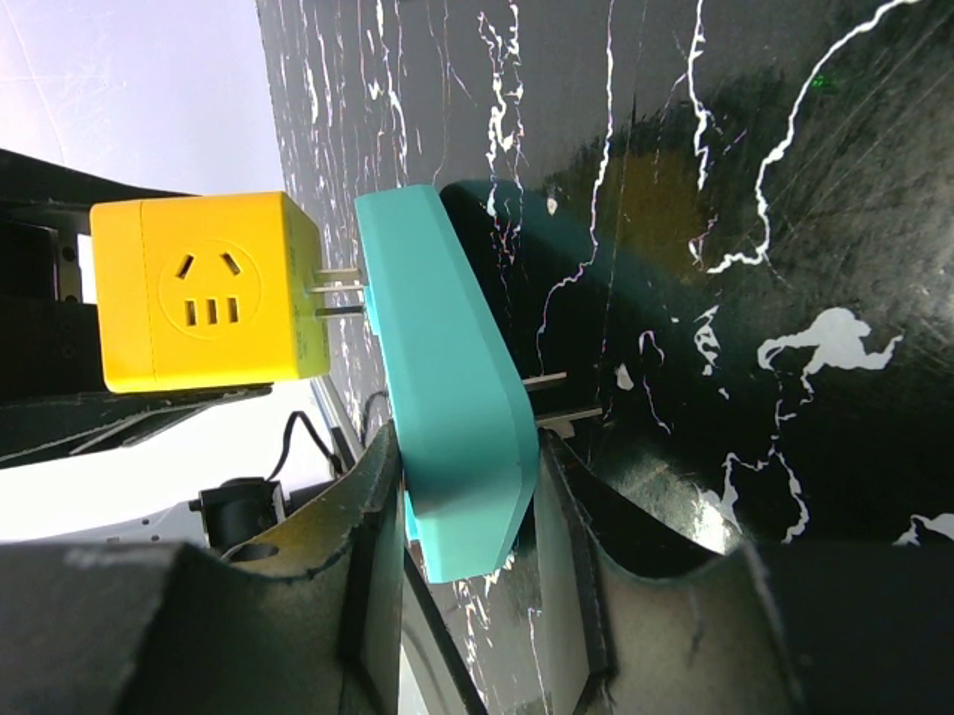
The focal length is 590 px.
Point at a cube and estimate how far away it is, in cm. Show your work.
Pixel: (201, 291)
Opposite edges: (204, 197), (219, 385)
Span in the image = sqrt((219 - 204)^2 + (385 - 197)^2) = 189 px
Real span: about 5.8 cm
Depth = focal length * real span / span in the image = 590 * 5.8 / 189 = 18.1 cm
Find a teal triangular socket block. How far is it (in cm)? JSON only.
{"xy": [447, 402], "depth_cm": 12.8}
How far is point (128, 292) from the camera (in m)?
0.174
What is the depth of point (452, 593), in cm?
33.9
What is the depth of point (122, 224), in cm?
17.4
